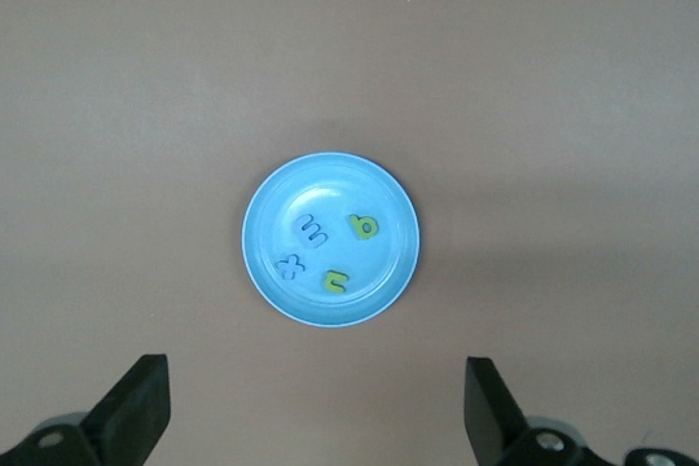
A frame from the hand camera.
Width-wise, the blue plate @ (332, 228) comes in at 19.9 cm.
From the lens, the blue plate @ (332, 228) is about 58.4 cm away.
